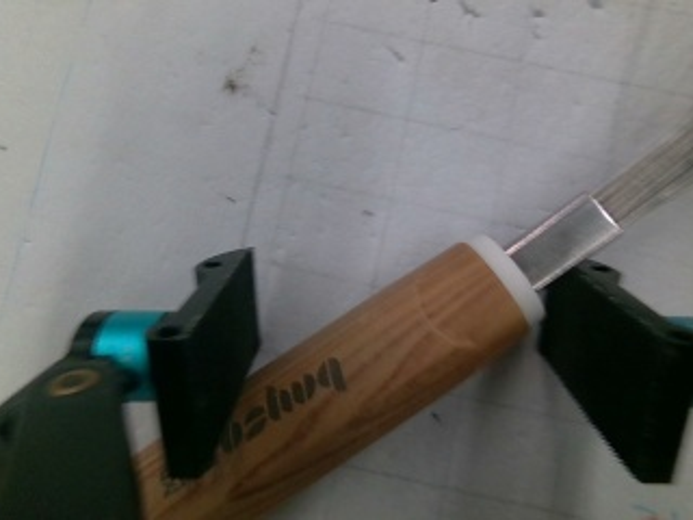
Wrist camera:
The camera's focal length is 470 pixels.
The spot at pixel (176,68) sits 113 mm from the camera.
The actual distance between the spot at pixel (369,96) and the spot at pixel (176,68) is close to 47 mm.
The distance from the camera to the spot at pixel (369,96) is 111 mm.
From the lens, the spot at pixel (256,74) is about 112 mm away.
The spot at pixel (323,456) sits 79 mm from the camera.
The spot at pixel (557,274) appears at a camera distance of 85 mm.
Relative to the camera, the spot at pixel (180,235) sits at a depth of 109 mm.
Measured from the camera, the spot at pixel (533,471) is 103 mm away.
